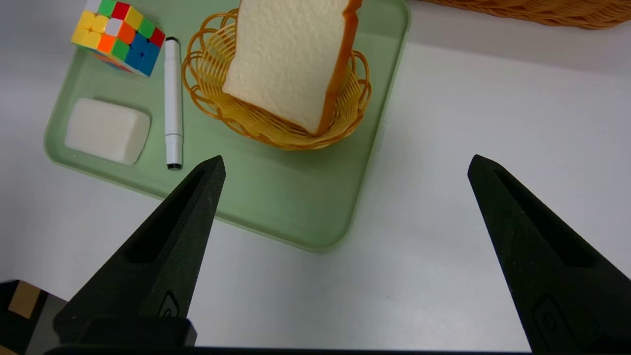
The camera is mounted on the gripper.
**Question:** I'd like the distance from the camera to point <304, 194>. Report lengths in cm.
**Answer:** Roughly 31.5 cm

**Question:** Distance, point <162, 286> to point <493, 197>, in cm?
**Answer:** Roughly 9.8 cm

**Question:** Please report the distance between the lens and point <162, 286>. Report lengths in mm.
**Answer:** Roughly 71 mm

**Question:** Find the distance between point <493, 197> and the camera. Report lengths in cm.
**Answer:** Roughly 10.3 cm

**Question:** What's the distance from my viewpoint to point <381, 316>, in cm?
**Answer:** Roughly 28.6 cm

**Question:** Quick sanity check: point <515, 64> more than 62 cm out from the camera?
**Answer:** No

